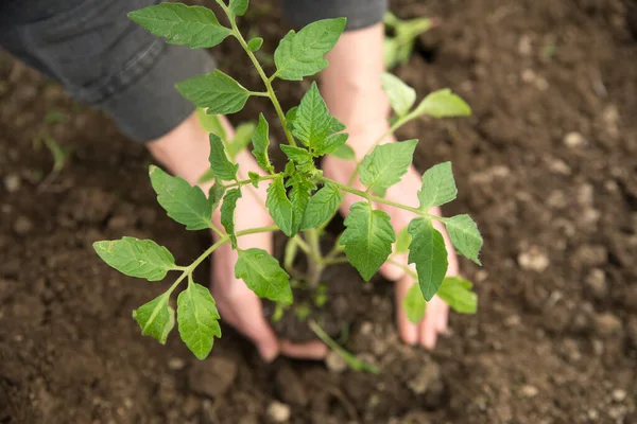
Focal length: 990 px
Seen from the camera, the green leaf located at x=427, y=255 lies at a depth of 71.2cm.
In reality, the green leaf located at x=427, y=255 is 2.8cm wide.
